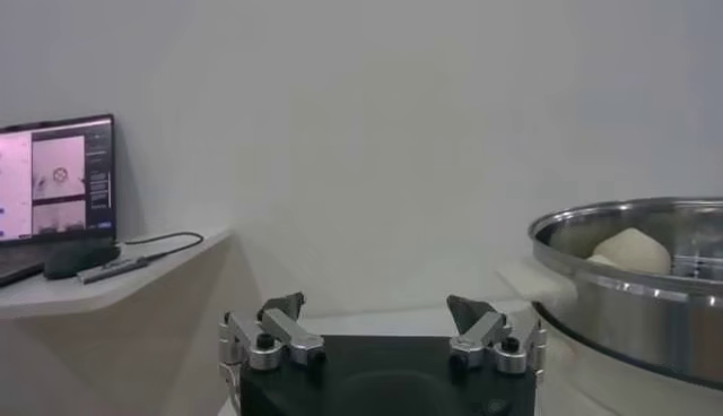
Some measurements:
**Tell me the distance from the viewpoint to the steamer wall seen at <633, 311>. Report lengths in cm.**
27.0 cm

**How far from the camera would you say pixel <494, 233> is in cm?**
69.5 cm

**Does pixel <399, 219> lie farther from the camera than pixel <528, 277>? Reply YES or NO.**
YES

